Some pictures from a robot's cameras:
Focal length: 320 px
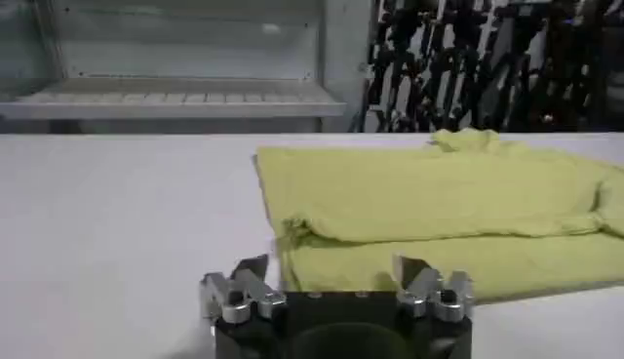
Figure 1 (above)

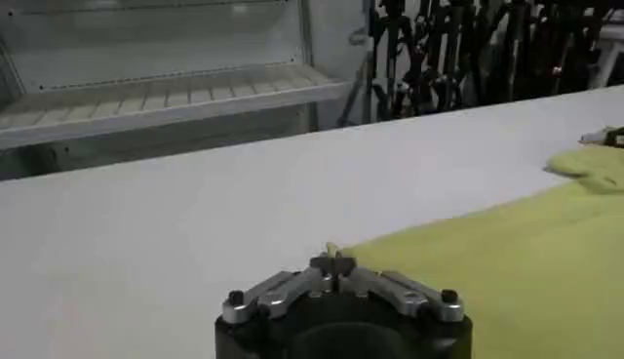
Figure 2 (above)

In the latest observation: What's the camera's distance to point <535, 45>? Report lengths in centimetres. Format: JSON {"value_cm": 119.4}
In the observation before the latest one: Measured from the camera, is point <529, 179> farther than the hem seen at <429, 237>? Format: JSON {"value": true}
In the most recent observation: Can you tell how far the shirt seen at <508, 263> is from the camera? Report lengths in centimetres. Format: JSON {"value_cm": 22.3}
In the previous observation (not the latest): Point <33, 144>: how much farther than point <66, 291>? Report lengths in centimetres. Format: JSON {"value_cm": 21.9}
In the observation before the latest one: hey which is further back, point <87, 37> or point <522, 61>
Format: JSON {"value": "point <522, 61>"}
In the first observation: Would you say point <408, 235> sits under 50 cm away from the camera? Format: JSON {"value": true}
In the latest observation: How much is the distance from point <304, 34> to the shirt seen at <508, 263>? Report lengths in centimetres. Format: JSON {"value_cm": 110.0}
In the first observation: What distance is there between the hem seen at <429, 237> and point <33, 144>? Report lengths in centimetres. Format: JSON {"value_cm": 51.6}
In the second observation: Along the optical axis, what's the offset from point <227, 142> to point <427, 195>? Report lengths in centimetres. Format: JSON {"value_cm": -91.2}
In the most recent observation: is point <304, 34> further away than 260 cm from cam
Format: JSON {"value": false}
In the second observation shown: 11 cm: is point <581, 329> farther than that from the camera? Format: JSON {"value": true}
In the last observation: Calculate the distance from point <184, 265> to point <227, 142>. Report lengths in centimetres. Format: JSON {"value_cm": 102.5}
